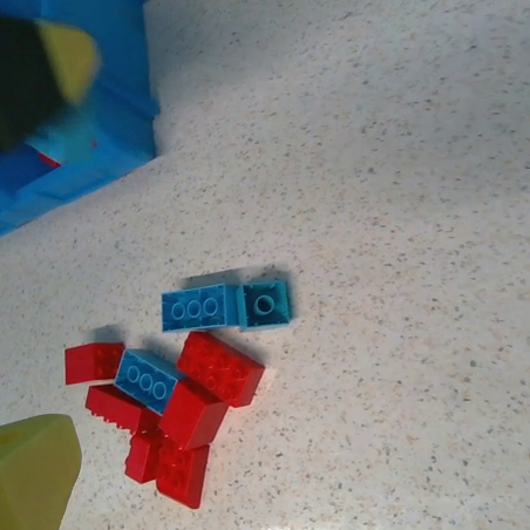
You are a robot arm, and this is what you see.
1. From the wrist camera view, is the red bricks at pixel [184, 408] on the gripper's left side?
Yep.
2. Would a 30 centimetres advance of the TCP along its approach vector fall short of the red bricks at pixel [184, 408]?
Nope.
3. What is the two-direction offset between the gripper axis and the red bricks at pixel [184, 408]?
Left: 8.4 centimetres, down: 16.7 centimetres.
